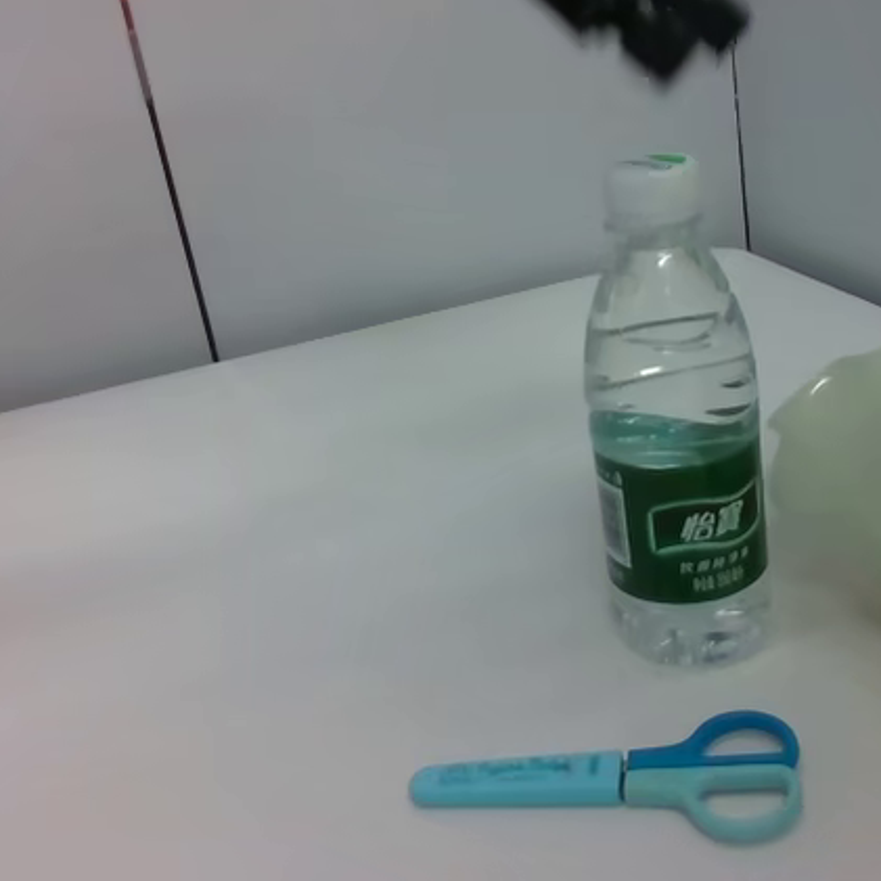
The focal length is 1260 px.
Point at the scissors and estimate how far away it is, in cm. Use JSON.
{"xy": [676, 777], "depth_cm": 39.3}
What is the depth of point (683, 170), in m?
0.404
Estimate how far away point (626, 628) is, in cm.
46.8
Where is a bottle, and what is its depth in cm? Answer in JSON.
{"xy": [672, 379], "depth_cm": 41.9}
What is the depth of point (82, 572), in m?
0.581
